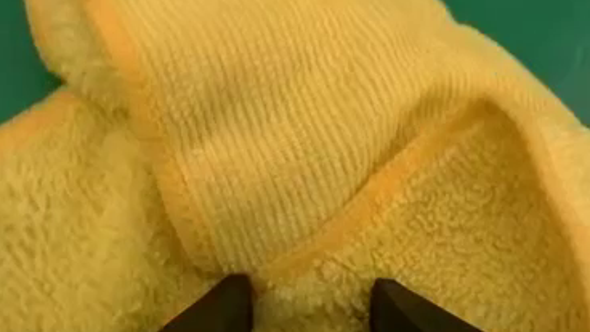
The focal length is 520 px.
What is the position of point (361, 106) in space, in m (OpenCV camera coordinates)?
(0.013, -0.011, 0.106)

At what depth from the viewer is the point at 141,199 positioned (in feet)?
0.328

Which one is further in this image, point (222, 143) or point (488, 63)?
point (488, 63)

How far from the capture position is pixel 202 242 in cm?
9.6

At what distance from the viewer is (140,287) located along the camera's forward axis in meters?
0.096

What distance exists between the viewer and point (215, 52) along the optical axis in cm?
9.9

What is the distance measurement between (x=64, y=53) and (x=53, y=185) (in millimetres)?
27

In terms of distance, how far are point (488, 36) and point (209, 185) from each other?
10.7cm

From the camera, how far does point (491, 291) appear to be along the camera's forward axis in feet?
0.354

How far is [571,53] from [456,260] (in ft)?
0.322

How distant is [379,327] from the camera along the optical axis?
9.7 cm

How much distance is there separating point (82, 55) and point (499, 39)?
4.74 inches

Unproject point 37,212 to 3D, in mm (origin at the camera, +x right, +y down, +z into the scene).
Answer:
(-49, 9, 93)

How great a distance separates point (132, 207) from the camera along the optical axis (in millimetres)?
99

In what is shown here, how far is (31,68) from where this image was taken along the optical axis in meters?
0.113

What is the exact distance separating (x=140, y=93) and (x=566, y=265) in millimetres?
89

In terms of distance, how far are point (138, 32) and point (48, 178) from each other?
3.3cm

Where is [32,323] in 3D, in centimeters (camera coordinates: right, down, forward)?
(-4.8, 2.9, 8.9)

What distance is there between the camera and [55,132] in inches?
3.94

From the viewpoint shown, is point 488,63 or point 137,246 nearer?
point 137,246
